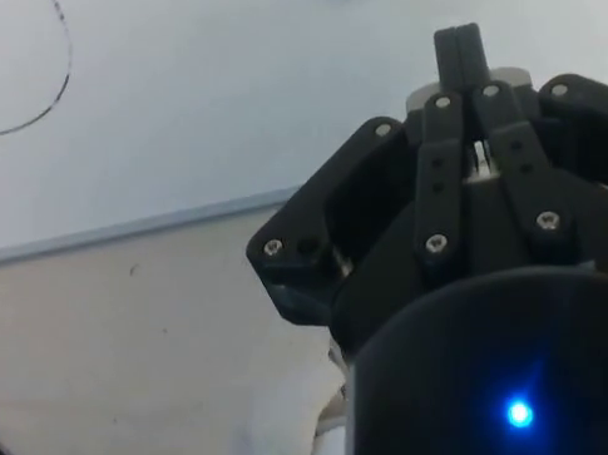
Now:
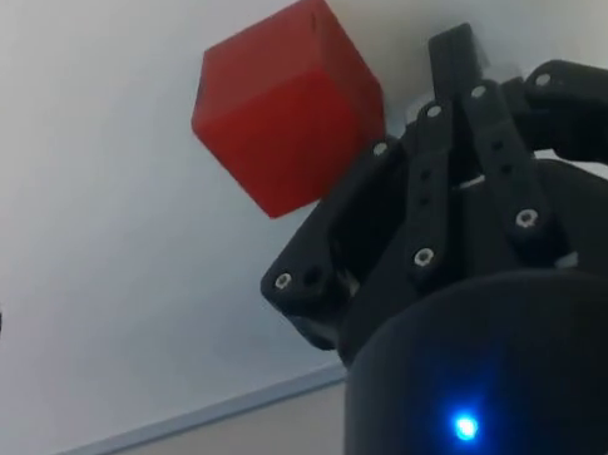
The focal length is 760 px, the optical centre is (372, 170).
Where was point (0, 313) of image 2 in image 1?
[68, 75]
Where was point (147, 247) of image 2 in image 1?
[208, 34]
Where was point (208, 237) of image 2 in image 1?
[259, 35]
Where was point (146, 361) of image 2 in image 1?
[172, 148]
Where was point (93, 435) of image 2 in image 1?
[103, 219]
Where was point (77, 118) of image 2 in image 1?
out of view
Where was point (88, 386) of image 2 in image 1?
[116, 165]
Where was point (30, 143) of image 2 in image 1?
out of view
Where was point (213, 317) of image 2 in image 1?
[240, 114]
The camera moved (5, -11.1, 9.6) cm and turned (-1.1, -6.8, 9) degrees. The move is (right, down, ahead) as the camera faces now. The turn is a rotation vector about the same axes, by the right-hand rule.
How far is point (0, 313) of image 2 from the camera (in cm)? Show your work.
In image 1: (68, 75)
Lens distortion: small
Without the rotation = (68, 75) rotated by (1.1, 6.8, -9) degrees = (156, 104)
Shift in y = 104 - 313 = -209 px
Pixels from centre = 104 - 170 = -66 px
Depth = (focal length × move down - pixels from centre × move ahead) / shift = (760 × (-11.1) - (-66) × 9.6) / (-209) = (-8436 - (-633.6)) / (-209) = -7802.4 / (-209) = 37.3 cm
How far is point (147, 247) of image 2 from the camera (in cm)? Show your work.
In image 1: (208, 34)
Lens distortion: small
Without the rotation = (208, 34) rotated by (1.1, 6.8, -9) degrees = (280, 42)
Shift in y = 42 - 247 = -205 px
Pixels from centre = 42 - 170 = -128 px
Depth = (focal length × move down - pixels from centre × move ahead) / shift = (760 × (-11.1) - (-128) × 9.6) / (-205) = (-8436 - (-1228.8)) / (-205) = -7207.2 / (-205) = 35.2 cm
